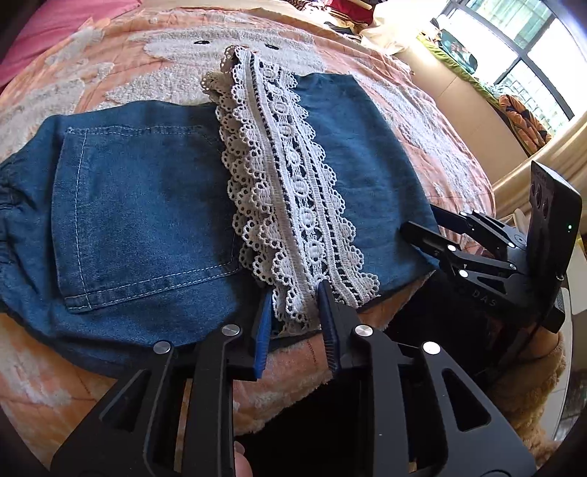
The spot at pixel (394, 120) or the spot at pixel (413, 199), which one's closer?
spot at pixel (413, 199)

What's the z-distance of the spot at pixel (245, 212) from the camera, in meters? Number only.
0.12

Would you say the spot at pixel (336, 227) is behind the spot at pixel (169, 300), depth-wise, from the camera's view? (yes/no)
Yes

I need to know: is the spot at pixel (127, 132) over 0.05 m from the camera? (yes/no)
Yes

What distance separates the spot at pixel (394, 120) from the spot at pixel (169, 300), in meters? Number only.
0.32

